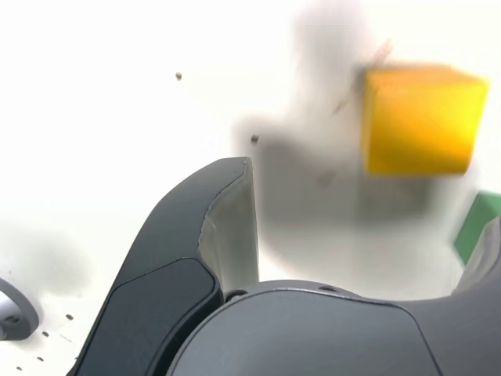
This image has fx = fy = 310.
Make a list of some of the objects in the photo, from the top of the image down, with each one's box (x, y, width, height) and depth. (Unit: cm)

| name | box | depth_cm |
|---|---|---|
| yellow cube | [361, 67, 127, 108] | 12.3 |
| green block | [454, 192, 47, 73] | 16.4 |
| gray metal part | [168, 289, 272, 87] | 5.3 |

